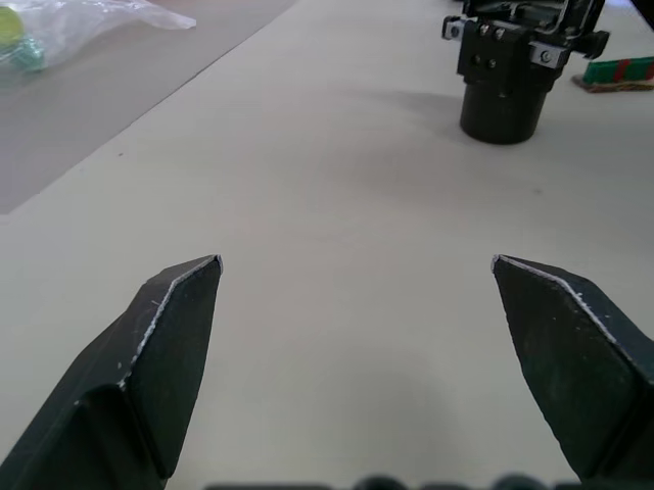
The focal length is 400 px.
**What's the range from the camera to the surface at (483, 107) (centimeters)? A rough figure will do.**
24 cm

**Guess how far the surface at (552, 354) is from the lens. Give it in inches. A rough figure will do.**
3 in

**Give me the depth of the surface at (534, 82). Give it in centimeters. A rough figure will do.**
22 cm

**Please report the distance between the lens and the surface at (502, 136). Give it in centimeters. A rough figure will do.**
24 cm

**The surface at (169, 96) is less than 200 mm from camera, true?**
no

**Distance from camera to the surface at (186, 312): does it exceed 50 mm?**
yes

